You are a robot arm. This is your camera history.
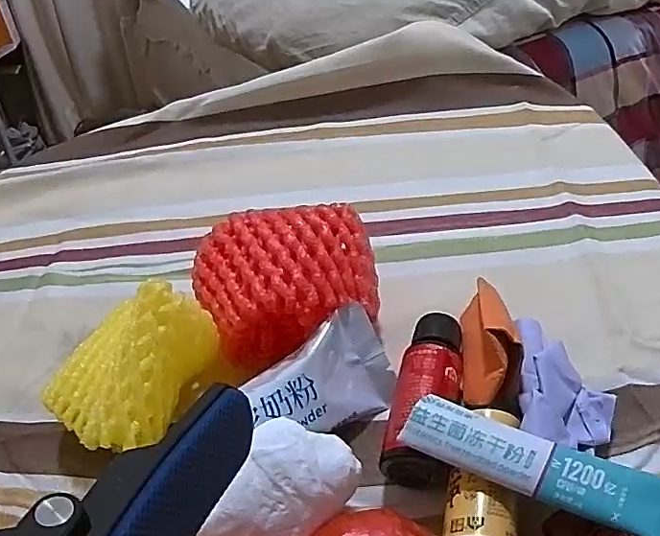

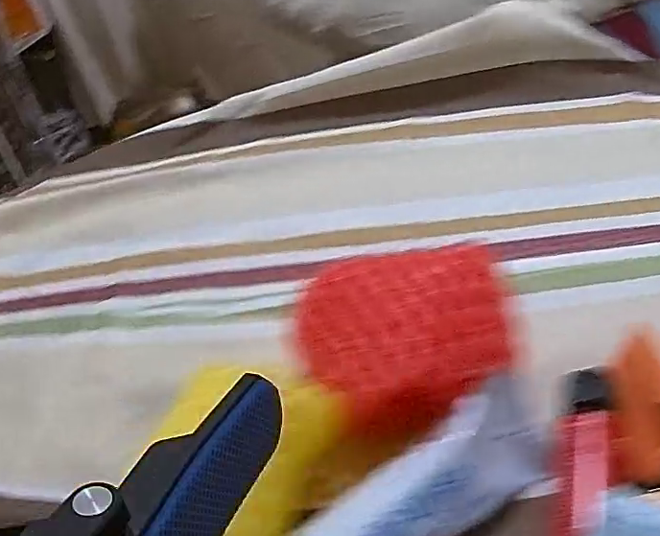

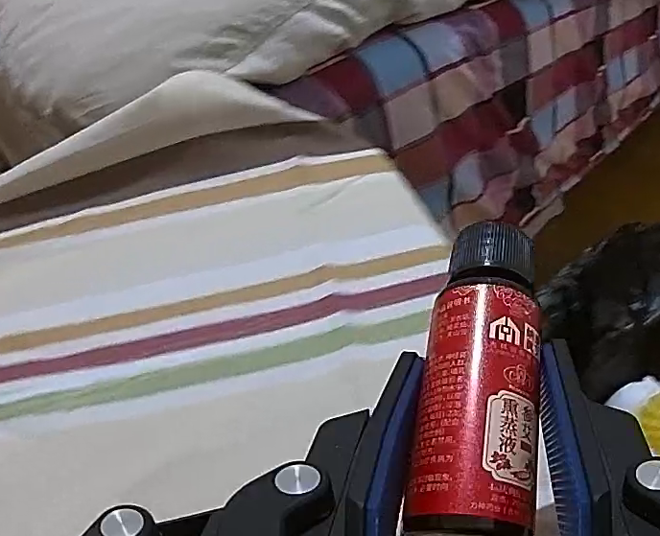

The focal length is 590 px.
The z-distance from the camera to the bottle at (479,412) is 3.8 inches.
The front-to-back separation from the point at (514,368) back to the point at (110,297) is 7.5 inches.
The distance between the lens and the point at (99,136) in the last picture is 14.1 inches.
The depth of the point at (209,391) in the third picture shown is 9.5 inches.
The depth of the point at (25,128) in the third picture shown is 23.7 inches.
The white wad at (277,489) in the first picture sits 6.4 inches from the camera.
